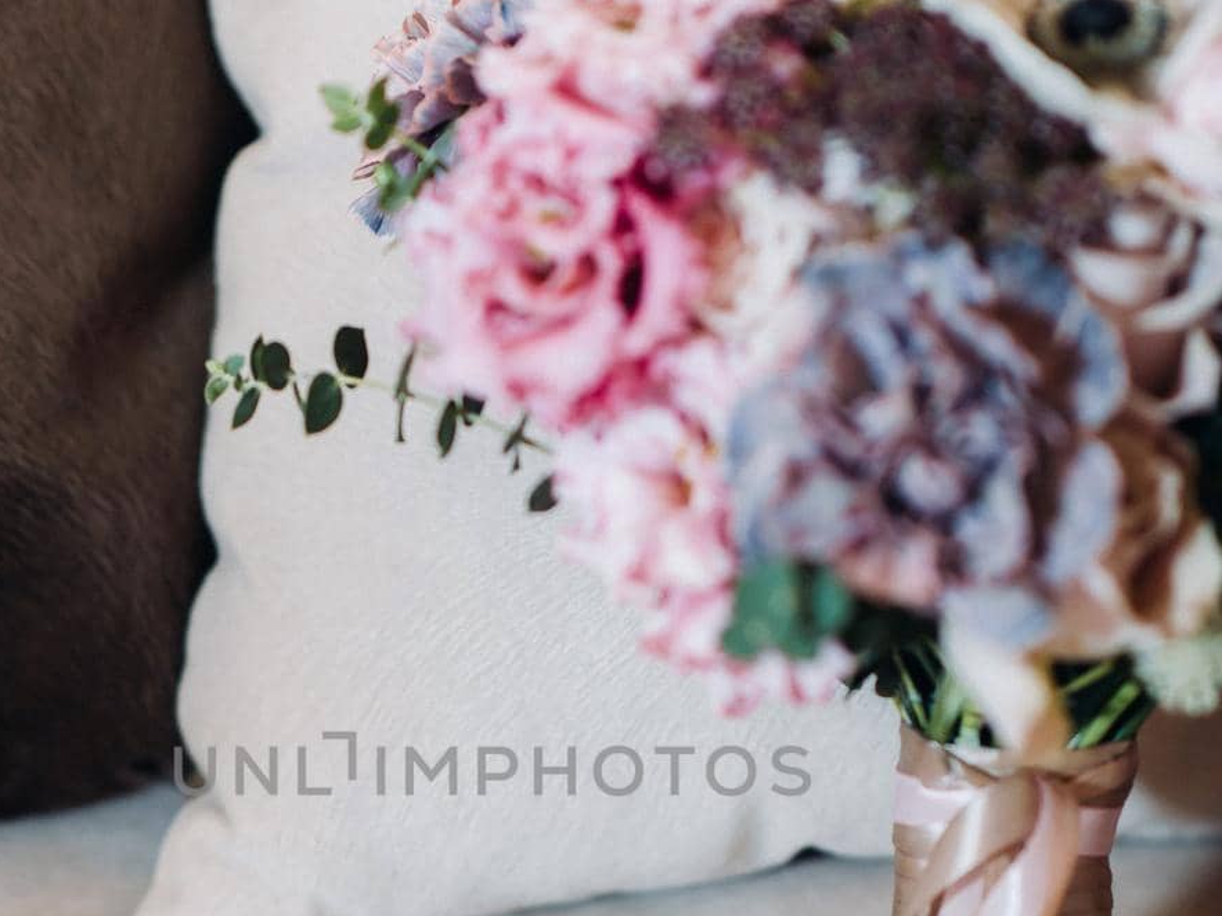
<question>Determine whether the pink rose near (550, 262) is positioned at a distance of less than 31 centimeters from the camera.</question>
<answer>No.</answer>
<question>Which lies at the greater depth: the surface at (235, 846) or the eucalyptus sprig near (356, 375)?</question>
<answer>The surface at (235, 846).</answer>
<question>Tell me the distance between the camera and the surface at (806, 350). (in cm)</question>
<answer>40.5 centimeters.</answer>
